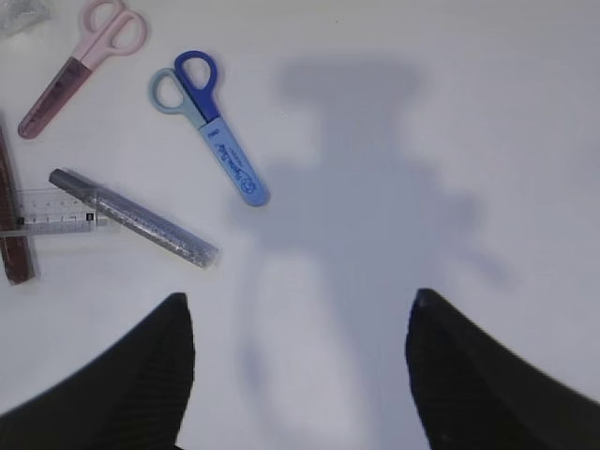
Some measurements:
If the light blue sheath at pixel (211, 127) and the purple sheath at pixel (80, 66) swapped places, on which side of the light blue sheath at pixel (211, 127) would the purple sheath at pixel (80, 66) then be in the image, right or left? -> right
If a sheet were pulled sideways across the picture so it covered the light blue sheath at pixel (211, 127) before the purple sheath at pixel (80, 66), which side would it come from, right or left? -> right
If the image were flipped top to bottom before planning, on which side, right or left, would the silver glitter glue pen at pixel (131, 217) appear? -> left
